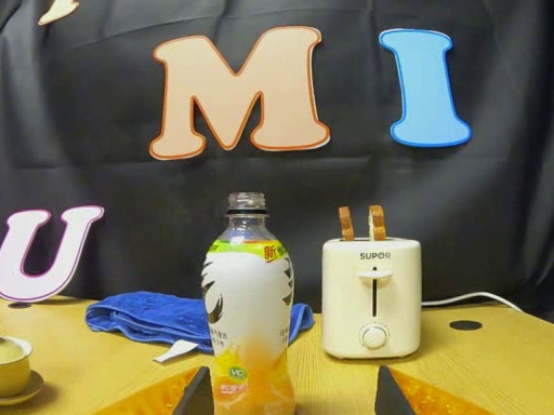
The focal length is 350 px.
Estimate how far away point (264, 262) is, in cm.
22.3
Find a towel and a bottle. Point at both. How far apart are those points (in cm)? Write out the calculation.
Towel: pixel (153, 316), depth ≈ 51.0 cm
Bottle: pixel (249, 272), depth ≈ 21.9 cm
Gap in the image plane ≈ 24.7 cm
Depth gap = 51.0 − 21.9 = 29.1 cm
Distance = √(gap in the image plane² + depth gap²) = √(24.7² + 29.1²) = 38.2 cm
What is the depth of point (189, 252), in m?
0.68
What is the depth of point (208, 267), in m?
0.23
